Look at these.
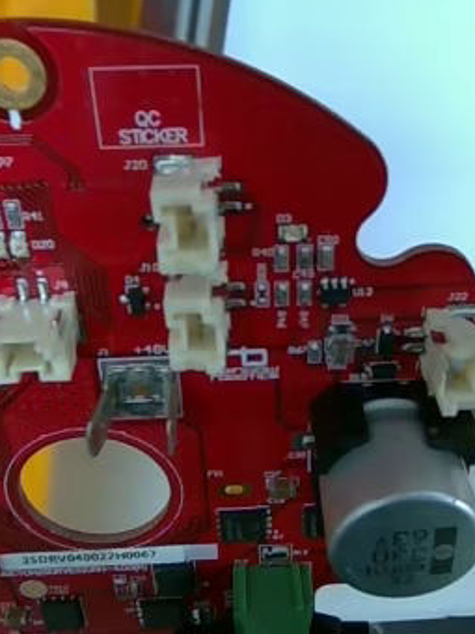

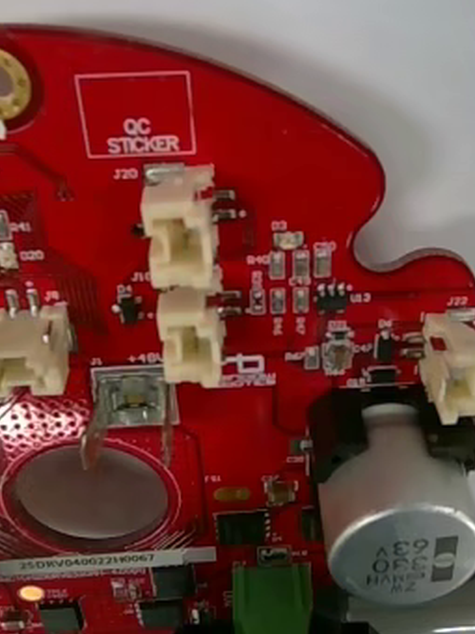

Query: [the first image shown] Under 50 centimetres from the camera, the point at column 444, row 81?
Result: Yes
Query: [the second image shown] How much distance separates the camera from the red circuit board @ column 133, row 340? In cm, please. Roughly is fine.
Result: 8 centimetres.
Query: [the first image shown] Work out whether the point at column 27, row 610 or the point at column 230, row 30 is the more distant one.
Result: The point at column 230, row 30, I'd say.
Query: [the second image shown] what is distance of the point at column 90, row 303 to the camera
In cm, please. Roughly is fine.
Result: Roughly 8 centimetres from the viewpoint.
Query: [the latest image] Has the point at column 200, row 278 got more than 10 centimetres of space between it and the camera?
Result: No
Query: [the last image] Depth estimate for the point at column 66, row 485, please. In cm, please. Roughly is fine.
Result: Roughly 9 centimetres.
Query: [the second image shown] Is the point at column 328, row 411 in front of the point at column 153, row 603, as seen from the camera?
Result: Yes
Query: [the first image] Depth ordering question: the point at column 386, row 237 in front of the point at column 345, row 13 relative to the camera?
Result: No
